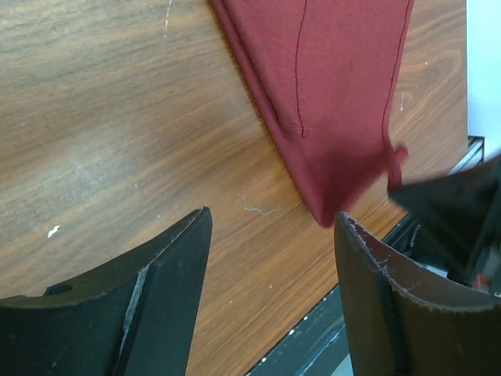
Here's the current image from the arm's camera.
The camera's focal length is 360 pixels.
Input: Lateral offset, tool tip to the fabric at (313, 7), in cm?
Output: 3 centimeters right.
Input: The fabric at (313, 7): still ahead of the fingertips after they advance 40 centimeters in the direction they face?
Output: No.
